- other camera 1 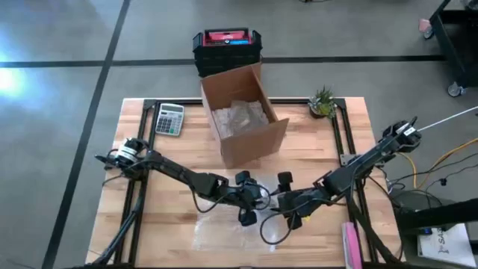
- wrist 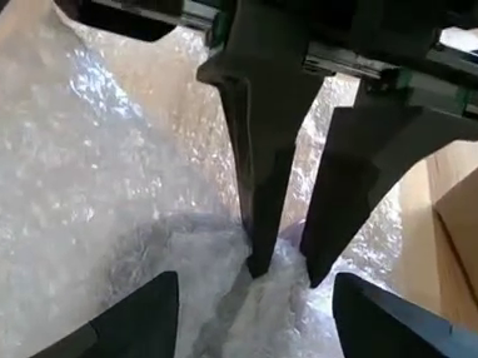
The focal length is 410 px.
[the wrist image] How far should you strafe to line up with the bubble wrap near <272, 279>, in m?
right 0.005

